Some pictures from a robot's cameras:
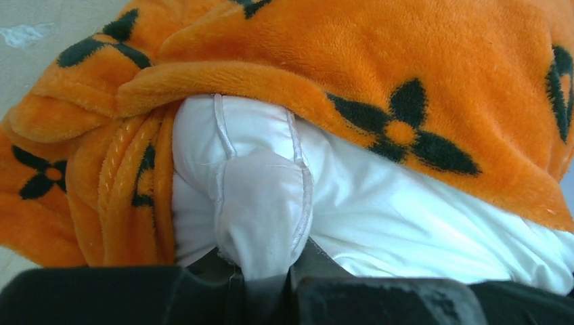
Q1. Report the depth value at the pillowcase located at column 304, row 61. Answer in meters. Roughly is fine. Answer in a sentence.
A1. Seen from the camera, the pillowcase located at column 304, row 61 lies at a depth of 0.12 m.

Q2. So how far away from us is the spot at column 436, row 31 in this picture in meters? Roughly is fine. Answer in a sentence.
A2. The spot at column 436, row 31 has a depth from the camera of 0.12 m.

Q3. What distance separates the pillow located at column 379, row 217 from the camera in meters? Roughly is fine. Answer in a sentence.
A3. The estimated depth of the pillow located at column 379, row 217 from the camera is 0.13 m.

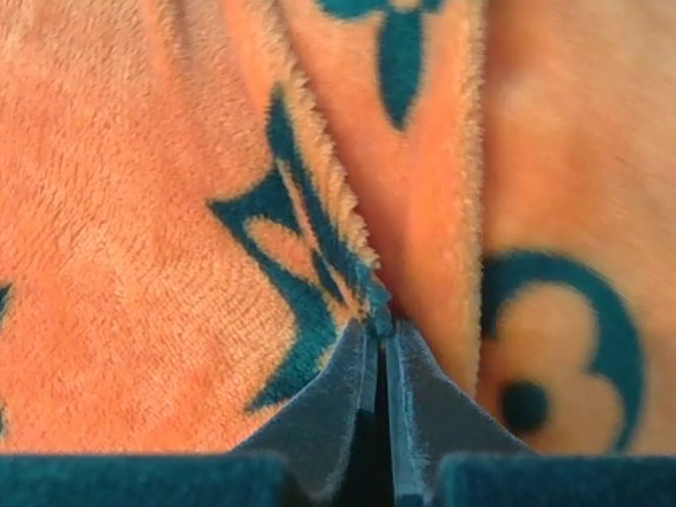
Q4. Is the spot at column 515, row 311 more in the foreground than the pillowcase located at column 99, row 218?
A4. Yes.

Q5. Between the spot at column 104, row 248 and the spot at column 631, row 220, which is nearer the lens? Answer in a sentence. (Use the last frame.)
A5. Measured from the camera, the closer of the spot at column 631, row 220 and the spot at column 104, row 248 is the spot at column 631, row 220.

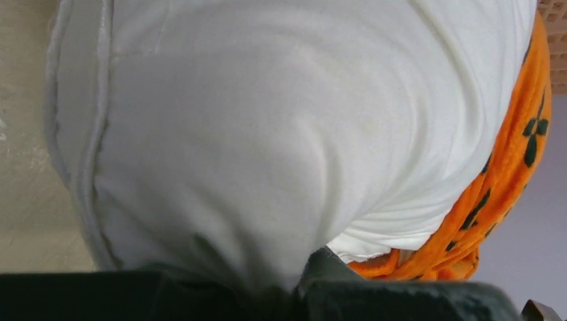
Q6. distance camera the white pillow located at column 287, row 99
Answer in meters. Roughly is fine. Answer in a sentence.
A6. The image puts the white pillow located at column 287, row 99 at a depth of 0.08 m.

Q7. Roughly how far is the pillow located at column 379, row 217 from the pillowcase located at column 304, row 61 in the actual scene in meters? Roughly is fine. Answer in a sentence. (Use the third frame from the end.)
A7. A string stretched from the pillow located at column 379, row 217 to the pillowcase located at column 304, row 61 would measure 0.08 m.

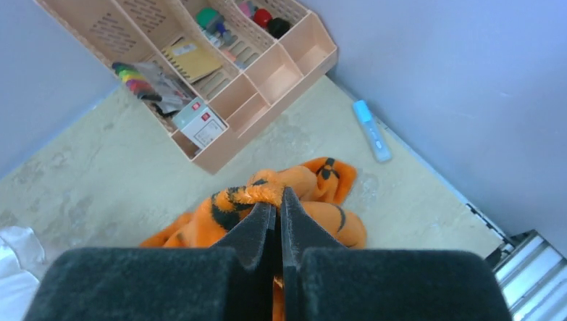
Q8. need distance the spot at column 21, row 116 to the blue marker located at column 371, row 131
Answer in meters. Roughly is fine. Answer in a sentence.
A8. The actual distance between the spot at column 21, row 116 and the blue marker located at column 371, row 131 is close to 0.67 m.

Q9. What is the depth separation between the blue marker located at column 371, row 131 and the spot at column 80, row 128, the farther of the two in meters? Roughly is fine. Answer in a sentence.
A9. From the viewpoint, the spot at column 80, row 128 is farther than the blue marker located at column 371, row 131 by approximately 0.13 m.

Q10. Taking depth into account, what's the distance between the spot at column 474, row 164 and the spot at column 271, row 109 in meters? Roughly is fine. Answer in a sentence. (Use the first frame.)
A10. A straight line from the spot at column 474, row 164 to the spot at column 271, row 109 would be 0.09 m long.

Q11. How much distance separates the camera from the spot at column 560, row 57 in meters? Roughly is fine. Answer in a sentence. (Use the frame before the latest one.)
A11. Looking through the camera, the spot at column 560, row 57 is about 0.66 m away.

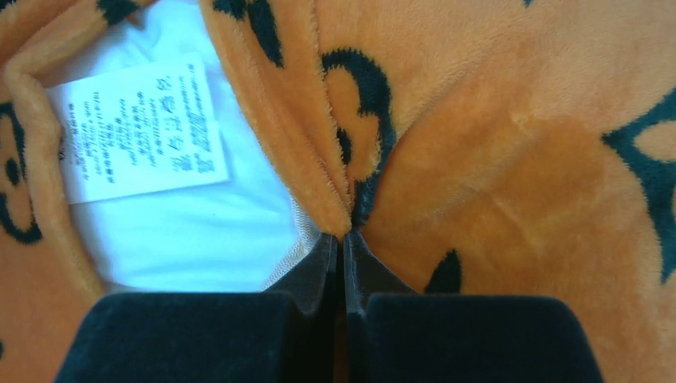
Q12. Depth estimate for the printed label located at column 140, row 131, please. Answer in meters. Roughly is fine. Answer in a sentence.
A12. Judging by eye, the printed label located at column 140, row 131 is 0.14 m from the camera.

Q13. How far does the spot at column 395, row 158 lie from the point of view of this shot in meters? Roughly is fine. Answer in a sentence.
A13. From the lens, the spot at column 395, row 158 is about 0.13 m away.

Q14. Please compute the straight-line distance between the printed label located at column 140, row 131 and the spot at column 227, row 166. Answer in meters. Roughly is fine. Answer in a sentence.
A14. The distance from the printed label located at column 140, row 131 to the spot at column 227, row 166 is 0.04 m.

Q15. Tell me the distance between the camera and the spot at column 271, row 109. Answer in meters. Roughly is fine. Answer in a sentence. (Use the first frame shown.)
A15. The image puts the spot at column 271, row 109 at a depth of 0.12 m.

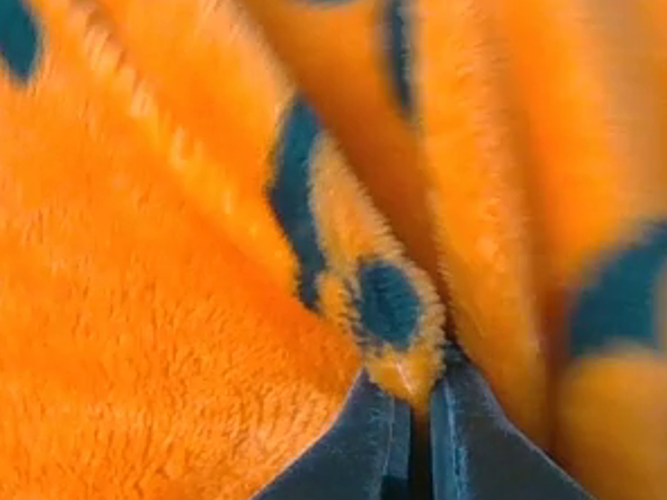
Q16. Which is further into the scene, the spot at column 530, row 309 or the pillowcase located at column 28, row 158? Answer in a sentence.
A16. Seen from the camera, of the spot at column 530, row 309 and the pillowcase located at column 28, row 158 the further one is the pillowcase located at column 28, row 158.

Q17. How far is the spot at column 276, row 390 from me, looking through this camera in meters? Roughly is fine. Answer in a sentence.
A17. The distance from the camera to the spot at column 276, row 390 is 0.14 m.

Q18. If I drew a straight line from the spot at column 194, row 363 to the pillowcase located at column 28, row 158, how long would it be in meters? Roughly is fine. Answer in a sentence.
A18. The distance from the spot at column 194, row 363 to the pillowcase located at column 28, row 158 is 0.05 m.

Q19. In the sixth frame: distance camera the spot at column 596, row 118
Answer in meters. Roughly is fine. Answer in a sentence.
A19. Seen from the camera, the spot at column 596, row 118 lies at a depth of 0.14 m.

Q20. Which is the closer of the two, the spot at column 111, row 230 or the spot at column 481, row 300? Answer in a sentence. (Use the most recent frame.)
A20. When the spot at column 111, row 230 and the spot at column 481, row 300 are compared by distance to the camera, the closer is the spot at column 481, row 300.

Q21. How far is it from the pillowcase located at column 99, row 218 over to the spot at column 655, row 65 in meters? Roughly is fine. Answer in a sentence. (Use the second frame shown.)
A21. Measured point to point, the pillowcase located at column 99, row 218 and the spot at column 655, row 65 are 0.12 m apart.

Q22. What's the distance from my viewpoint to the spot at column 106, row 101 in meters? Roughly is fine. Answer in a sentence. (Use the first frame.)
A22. The distance between the camera and the spot at column 106, row 101 comes out to 0.13 m.

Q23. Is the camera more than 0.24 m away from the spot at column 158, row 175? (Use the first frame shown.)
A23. No.

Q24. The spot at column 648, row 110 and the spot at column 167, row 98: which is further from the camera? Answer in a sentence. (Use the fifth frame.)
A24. Of the spot at column 648, row 110 and the spot at column 167, row 98, the one farther from the camera is the spot at column 167, row 98.

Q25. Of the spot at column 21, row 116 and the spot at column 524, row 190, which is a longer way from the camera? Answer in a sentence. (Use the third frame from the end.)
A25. Out of the spot at column 21, row 116 and the spot at column 524, row 190, the one further from the camera is the spot at column 21, row 116.

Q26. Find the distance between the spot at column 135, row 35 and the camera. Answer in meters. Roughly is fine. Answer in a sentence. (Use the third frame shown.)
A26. Along the camera's viewing axis, the spot at column 135, row 35 is 0.09 m out.

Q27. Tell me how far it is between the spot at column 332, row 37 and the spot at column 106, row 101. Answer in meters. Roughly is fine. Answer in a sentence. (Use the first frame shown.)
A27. The Euclidean distance from the spot at column 332, row 37 to the spot at column 106, row 101 measures 0.10 m.

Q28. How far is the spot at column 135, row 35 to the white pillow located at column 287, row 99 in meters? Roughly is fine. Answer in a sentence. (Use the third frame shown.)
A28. The distance from the spot at column 135, row 35 to the white pillow located at column 287, row 99 is 0.04 m.

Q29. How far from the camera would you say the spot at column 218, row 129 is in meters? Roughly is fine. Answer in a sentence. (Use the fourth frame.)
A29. Seen from the camera, the spot at column 218, row 129 lies at a depth of 0.51 m.

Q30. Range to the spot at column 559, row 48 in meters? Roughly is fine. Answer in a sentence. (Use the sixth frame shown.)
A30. The spot at column 559, row 48 is at a depth of 0.14 m.

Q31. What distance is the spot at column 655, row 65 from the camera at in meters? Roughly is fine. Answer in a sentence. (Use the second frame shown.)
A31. In camera coordinates, the spot at column 655, row 65 has a depth of 0.14 m.

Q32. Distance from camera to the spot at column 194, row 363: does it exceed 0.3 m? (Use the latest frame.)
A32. No.

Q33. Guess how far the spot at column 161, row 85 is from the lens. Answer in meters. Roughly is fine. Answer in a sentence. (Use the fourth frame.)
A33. The range from the camera to the spot at column 161, row 85 is 0.56 m.

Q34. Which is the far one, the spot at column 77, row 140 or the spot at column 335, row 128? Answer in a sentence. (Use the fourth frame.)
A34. Between the spot at column 77, row 140 and the spot at column 335, row 128, the one lying at greater depth is the spot at column 77, row 140.

